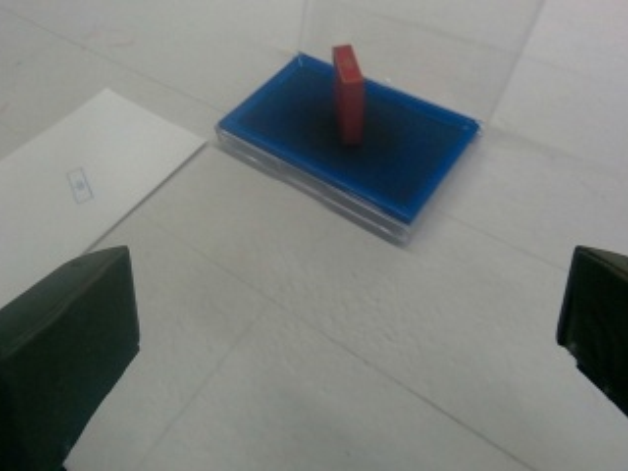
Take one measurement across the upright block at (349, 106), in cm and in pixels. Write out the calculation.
Physical size ≈ 5.3 cm
Endpoints: (346, 44), (352, 145)
Size in the image = sqrt((352 - 346)^2 + (145 - 44)^2) = 101 px
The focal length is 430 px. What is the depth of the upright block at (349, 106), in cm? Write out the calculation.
Distance from the camera = focal length * physical size / size in the image = 430 * 5.3 / 101 = 22.6 cm
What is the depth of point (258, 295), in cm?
21.1
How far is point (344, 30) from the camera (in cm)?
33.3
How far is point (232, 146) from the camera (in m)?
0.265
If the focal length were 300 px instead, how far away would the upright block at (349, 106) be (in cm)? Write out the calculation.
Distance from the camera = focal length * physical size / size in the image = 300 * 5.3 / 101 = 15.7 cm
